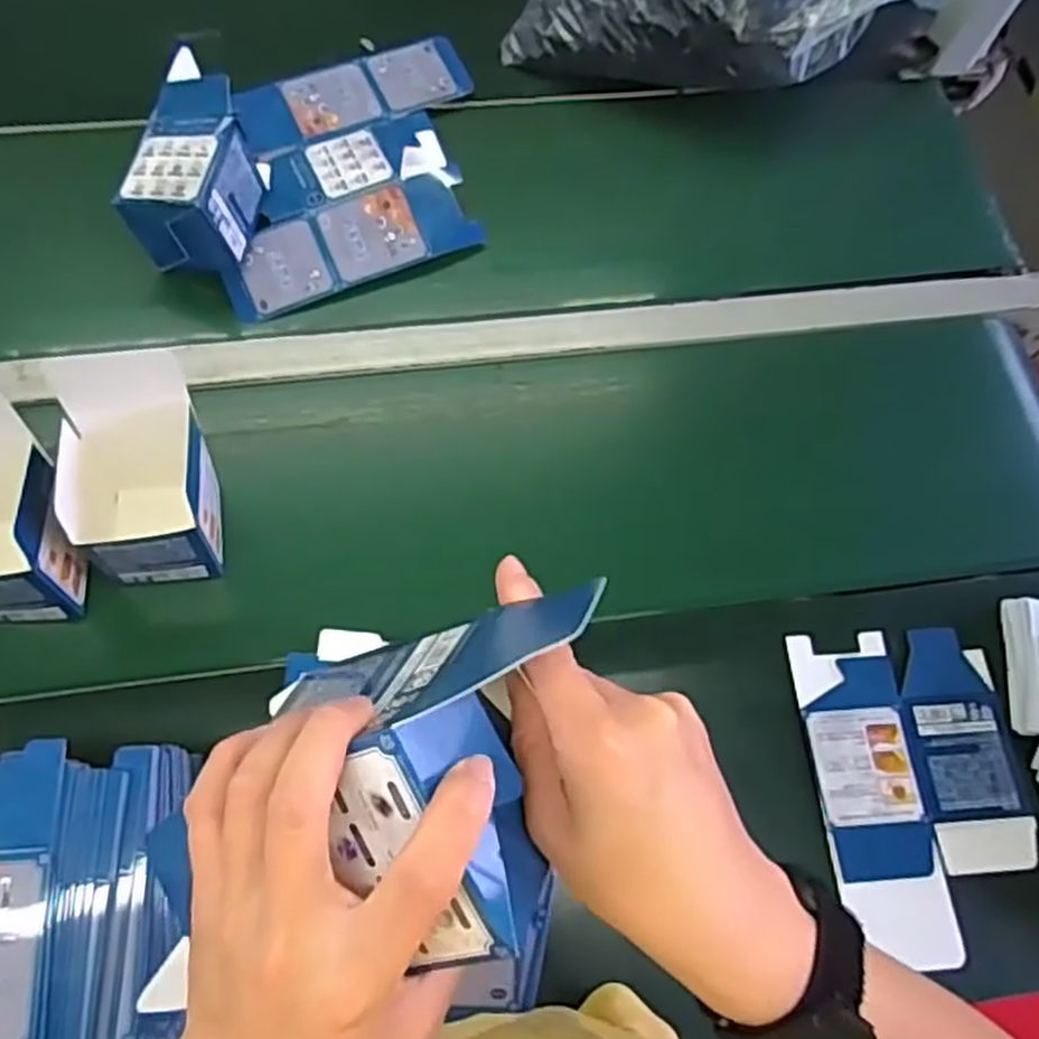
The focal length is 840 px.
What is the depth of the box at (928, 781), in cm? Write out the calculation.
Edges: (879, 632), (952, 971)
Actual span: about 26.4 cm
Span in the image = sqrt((952 - 879)^2 + (971 - 632)^2) = 347 px
Distance from the camera = focal length * actual span / span in the image = 840 * 26.4 / 347 = 63.9 cm
